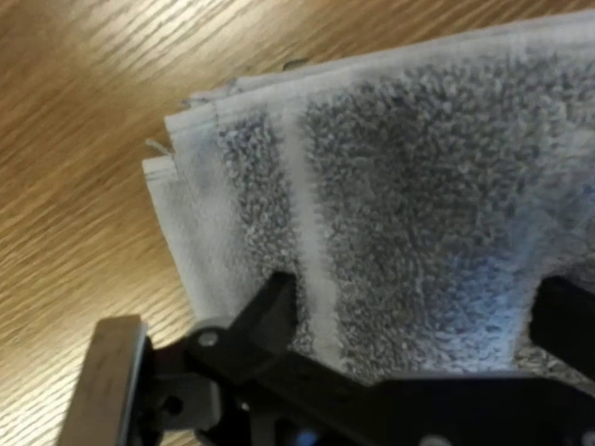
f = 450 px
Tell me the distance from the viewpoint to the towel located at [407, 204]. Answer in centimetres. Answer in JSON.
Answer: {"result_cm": 14.1}
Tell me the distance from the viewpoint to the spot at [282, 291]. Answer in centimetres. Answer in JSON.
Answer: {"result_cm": 13.0}
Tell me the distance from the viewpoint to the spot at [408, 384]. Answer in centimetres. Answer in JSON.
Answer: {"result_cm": 8.8}
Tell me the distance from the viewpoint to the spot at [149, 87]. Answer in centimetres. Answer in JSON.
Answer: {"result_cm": 15.4}
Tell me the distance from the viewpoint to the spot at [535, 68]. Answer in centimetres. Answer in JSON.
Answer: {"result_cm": 11.9}
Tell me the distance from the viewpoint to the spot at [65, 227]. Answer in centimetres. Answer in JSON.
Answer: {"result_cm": 17.7}
